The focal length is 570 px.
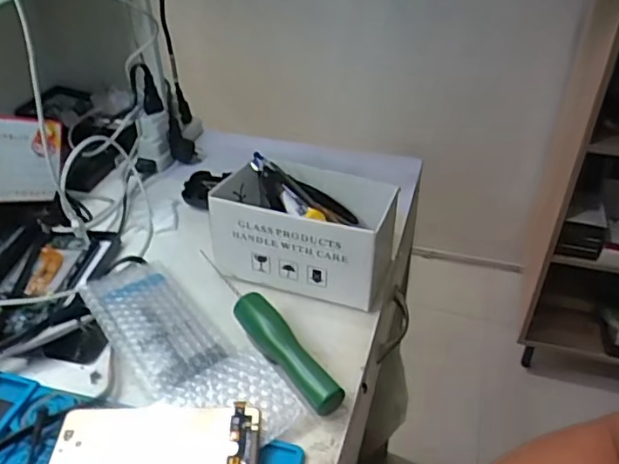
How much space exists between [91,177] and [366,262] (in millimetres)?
461

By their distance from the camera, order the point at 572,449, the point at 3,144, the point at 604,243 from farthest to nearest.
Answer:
the point at 604,243 → the point at 3,144 → the point at 572,449

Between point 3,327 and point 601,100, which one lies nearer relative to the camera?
point 3,327

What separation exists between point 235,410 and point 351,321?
0.157 m

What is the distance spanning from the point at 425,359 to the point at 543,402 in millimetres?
309

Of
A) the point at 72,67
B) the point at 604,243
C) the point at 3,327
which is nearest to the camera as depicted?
the point at 3,327

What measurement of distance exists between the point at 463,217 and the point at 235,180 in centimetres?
124.4

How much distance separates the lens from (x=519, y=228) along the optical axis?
1745 millimetres

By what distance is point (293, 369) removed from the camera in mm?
492

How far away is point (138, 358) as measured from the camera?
0.517 meters

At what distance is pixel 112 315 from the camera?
1.817ft

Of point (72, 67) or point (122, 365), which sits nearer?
point (122, 365)

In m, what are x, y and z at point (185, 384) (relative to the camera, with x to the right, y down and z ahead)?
(-0.107, 0.131, 0.491)

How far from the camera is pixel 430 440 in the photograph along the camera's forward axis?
4.591 feet

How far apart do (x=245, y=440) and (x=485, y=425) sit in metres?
1.126

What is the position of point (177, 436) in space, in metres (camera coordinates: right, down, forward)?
(-0.103, 0.160, 0.446)

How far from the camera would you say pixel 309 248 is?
556 mm

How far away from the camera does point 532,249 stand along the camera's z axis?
1497 mm

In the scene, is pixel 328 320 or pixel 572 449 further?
pixel 328 320

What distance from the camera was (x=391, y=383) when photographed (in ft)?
3.556

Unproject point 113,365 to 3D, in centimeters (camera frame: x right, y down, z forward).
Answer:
(-17.8, 12.2, 51.9)

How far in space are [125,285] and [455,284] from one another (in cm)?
124.0

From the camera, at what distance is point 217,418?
0.461 m
